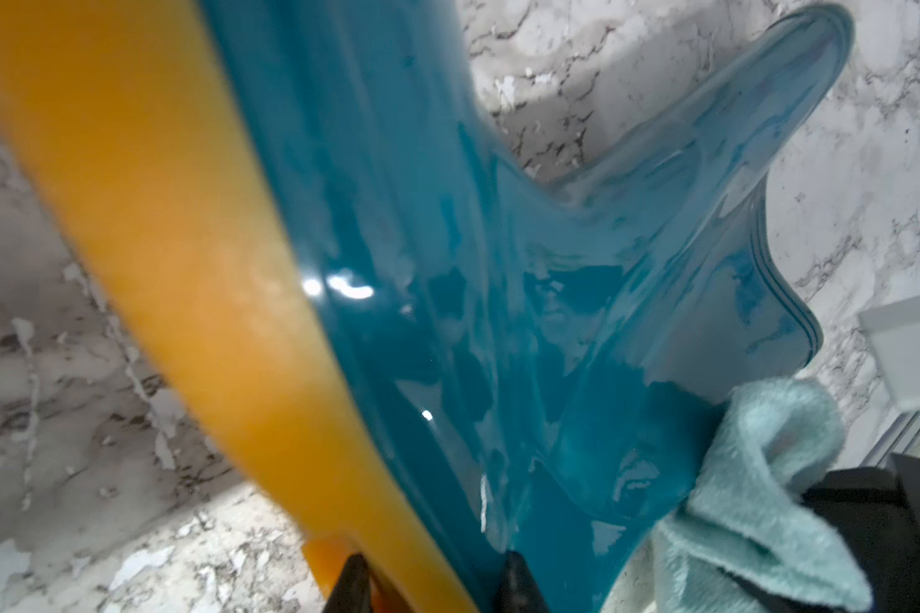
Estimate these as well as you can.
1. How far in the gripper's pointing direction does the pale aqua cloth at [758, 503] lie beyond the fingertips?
44 mm
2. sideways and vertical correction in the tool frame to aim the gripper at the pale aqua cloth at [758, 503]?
Right by 119 mm, then down by 29 mm
